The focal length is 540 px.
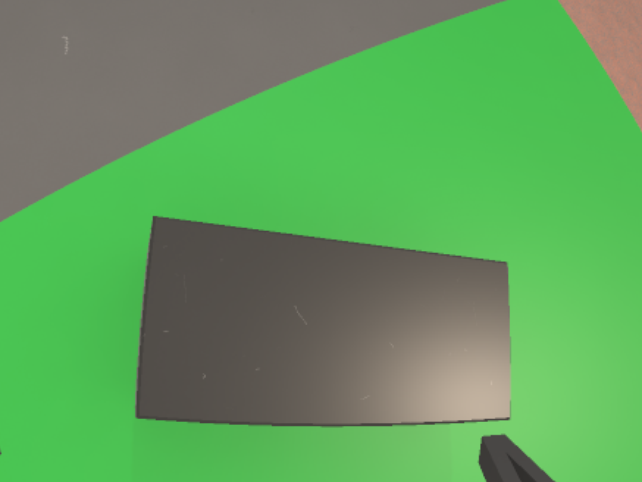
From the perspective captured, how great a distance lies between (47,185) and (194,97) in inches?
1.97

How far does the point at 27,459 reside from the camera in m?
0.115

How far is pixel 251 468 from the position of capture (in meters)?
0.134

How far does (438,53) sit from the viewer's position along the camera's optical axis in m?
0.190

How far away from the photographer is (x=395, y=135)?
0.571 feet

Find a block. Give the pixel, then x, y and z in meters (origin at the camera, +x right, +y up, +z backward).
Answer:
(318,331), at (-0.001, -0.019, -0.112)

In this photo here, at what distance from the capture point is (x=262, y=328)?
0.109m

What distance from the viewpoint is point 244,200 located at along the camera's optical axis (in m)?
0.151

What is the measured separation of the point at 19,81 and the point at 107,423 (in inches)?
3.88

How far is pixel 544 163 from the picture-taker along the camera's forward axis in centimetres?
19.6

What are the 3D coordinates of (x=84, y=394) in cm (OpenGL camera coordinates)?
(-6.0, -3.9, -12.4)

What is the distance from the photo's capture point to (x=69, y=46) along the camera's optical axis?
0.469 feet

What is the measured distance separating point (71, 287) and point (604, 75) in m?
0.241

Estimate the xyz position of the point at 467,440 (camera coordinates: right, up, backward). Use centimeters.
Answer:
(4.6, -6.2, -15.7)
